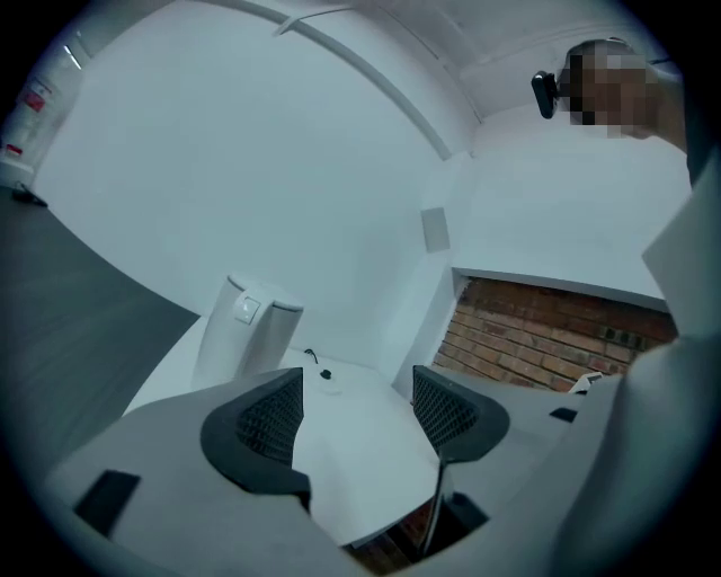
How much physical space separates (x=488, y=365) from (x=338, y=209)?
2.886 ft

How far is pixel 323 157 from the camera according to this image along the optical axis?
21.40 inches

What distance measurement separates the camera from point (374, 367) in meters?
0.797

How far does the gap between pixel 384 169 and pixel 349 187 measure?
21.8cm

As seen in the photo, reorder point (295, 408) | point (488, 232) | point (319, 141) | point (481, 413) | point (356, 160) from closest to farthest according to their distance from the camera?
point (481, 413) < point (295, 408) < point (319, 141) < point (356, 160) < point (488, 232)

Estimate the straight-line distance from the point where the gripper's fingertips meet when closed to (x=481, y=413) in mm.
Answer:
77

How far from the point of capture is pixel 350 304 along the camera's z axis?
697 millimetres

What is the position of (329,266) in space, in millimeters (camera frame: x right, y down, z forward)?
(-110, -76, 626)

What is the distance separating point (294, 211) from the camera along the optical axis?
533 millimetres

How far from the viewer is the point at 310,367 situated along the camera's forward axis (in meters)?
0.522

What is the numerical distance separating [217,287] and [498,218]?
1.187 m

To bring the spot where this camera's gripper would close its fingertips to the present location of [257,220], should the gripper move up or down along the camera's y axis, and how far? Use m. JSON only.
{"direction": "up", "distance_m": 0.266}

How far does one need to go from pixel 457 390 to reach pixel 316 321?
0.616 metres

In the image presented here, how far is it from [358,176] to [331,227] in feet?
0.827

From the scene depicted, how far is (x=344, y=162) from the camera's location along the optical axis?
0.587 meters

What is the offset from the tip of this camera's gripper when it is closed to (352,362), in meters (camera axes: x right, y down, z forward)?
(-0.040, 0.292, 0.629)

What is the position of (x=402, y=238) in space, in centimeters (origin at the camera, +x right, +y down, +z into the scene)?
(20.8, -23.2, 78.5)

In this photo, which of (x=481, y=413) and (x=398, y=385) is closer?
(x=481, y=413)

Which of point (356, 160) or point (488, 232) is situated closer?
point (356, 160)

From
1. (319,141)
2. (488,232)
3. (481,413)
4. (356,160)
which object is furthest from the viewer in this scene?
(488,232)

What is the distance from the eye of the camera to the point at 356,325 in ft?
2.377

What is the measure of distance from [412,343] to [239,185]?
89.3 cm

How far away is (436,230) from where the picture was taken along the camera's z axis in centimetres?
78.9

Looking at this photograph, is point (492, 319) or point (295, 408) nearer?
point (295, 408)

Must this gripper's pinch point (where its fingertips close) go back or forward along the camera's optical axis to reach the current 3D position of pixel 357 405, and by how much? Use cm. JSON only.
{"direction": "forward", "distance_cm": 32.8}

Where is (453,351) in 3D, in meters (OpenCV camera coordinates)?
(0.452, 0.309, 0.729)

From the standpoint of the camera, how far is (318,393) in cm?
40.8
